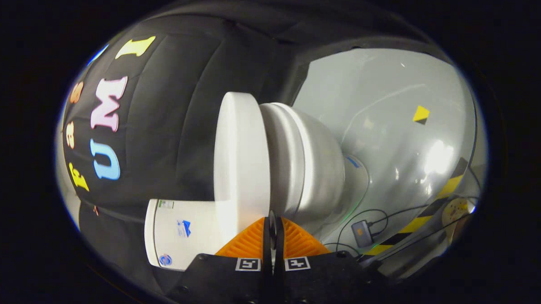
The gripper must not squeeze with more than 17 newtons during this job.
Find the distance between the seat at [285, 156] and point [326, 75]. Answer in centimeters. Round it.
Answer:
65 cm
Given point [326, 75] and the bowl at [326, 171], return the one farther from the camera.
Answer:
point [326, 75]
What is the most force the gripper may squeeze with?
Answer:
17 newtons
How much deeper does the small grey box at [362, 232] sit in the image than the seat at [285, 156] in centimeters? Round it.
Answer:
14 cm
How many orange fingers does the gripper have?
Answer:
Two orange fingers
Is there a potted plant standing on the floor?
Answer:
No, there isn't
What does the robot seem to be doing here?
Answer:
It seems to be working at a white toilet, perhaps handling its lid or seat.
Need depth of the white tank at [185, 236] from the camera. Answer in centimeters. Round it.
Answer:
31 cm
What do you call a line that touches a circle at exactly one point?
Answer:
A line that touches a circle at exactly one point is called a tangent.
